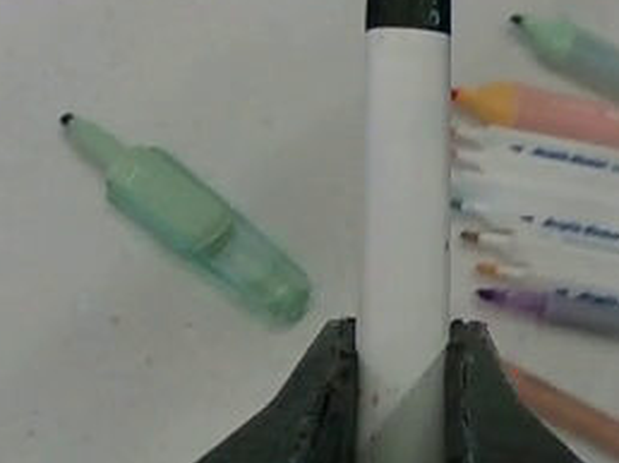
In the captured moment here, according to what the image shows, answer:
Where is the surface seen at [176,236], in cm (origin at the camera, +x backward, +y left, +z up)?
(-34.7, 4.6, -0.1)

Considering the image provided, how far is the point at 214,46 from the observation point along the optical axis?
0.40 metres

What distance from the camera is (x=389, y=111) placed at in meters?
0.13

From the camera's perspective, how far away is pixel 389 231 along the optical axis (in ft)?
0.42

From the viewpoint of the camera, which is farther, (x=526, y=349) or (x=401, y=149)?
(x=526, y=349)

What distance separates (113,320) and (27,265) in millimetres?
37

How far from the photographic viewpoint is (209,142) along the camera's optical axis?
1.244 ft

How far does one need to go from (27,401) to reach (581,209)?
0.21 metres

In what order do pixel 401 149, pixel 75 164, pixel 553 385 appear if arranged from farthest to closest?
pixel 75 164
pixel 553 385
pixel 401 149

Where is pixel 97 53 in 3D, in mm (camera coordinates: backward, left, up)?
(-396, 84, 72)

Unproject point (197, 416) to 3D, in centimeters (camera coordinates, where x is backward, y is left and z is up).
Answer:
(-32.3, 3.5, -6.1)

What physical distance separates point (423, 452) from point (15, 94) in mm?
300

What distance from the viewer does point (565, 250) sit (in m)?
0.36

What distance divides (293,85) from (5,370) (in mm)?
157

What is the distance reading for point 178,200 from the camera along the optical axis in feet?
1.15

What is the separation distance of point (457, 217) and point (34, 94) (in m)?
0.17

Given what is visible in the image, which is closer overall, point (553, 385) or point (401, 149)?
point (401, 149)

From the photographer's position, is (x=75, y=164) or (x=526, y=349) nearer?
(x=526, y=349)

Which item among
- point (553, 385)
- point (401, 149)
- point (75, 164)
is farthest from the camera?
point (75, 164)

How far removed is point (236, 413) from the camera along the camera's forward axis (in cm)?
32.5

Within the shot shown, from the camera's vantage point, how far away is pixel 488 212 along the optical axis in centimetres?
36.6

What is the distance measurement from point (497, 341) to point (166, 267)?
12.3cm

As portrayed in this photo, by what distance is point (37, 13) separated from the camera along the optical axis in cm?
40.4
